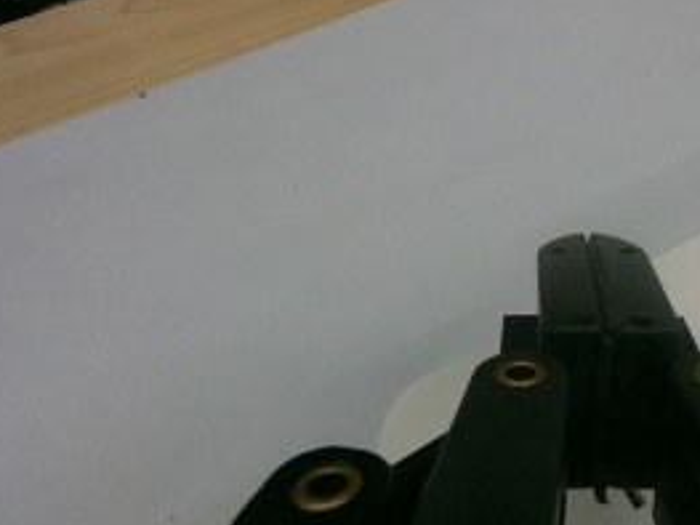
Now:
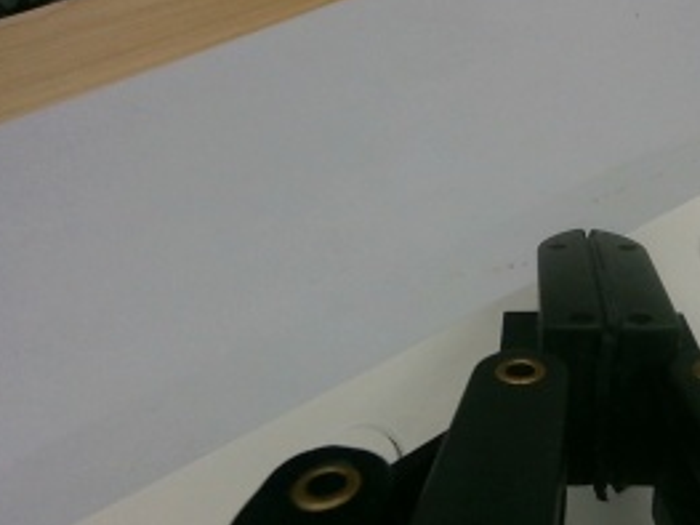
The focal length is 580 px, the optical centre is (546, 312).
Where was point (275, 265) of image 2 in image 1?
[563, 155]
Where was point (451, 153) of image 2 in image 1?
[693, 67]
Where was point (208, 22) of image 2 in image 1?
out of view
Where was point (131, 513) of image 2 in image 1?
hidden
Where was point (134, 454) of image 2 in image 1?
[486, 298]
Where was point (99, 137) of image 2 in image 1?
[373, 48]
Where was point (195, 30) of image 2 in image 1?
out of view
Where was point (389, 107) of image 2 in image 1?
[628, 28]
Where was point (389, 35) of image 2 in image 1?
out of view
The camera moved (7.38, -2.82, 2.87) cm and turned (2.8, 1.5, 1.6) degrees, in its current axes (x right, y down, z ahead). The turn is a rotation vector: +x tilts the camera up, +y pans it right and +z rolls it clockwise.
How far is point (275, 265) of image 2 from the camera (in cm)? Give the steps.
Match in image 1: (563, 155)
Lens distortion: small
Corrected for the turn = (563, 155) rotated by (-2.8, -1.5, -1.6) degrees = (544, 185)
Parallax in x = 544 - 275 = 269 px
Pixels from centre = 544 - 546 = -2 px
Depth = (focal length · move right - pixels from centre · move ahead) / parallax = (580 · 7.38 - (-2) · 2.87) / 269 = (4280.4 - (-5.74)) / 269 = 4286.14 / 269 = 15.9 cm
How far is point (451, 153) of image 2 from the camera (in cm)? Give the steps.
Match in image 1: (693, 67)
Lens distortion: small
Corrected for the turn = (693, 67) rotated by (-2.8, -1.5, -1.6) degrees = (668, 97)
Parallax in x = 668 - 451 = 217 px
Pixels from centre = 668 - 546 = 122 px
Depth = (focal length · move right - pixels from centre · move ahead) / parallax = (580 · 7.38 - 122 · 2.87) / 217 = (4280.4 - 350.14) / 217 = 3930.26 / 217 = 18.1 cm
